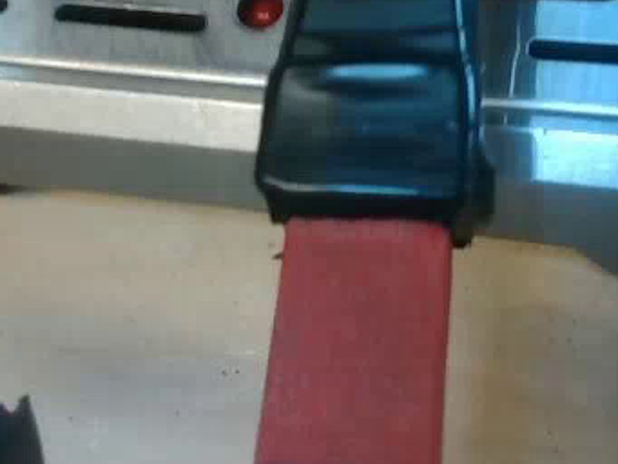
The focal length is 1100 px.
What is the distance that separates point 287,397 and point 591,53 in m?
0.138

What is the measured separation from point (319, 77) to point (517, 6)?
0.124m

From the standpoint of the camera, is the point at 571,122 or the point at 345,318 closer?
the point at 345,318

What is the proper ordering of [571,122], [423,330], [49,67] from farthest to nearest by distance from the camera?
[49,67] → [571,122] → [423,330]

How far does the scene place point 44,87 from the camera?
256mm

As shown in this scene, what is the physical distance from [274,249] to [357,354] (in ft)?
0.562

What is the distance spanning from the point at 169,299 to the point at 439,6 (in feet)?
0.588

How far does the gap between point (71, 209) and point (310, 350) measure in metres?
0.196

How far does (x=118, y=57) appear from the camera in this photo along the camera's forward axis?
0.833 ft

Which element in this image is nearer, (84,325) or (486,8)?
(486,8)

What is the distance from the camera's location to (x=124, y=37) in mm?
255

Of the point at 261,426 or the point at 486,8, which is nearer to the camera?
the point at 261,426

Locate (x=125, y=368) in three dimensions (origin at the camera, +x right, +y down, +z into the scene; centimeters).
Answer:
(-4.8, 3.6, 29.1)

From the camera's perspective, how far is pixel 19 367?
0.972 ft

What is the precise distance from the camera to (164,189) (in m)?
0.271

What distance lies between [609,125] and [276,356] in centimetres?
12.7

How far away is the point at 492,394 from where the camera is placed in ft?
0.891

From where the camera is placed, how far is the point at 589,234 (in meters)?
0.247

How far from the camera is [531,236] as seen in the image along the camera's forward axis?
0.255 metres

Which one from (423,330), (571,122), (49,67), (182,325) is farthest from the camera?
(182,325)

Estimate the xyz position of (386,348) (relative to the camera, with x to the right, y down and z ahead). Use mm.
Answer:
(9, 13, 123)

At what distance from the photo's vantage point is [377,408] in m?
0.121

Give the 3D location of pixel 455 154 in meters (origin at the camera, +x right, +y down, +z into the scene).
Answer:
(0.016, -0.009, 0.123)
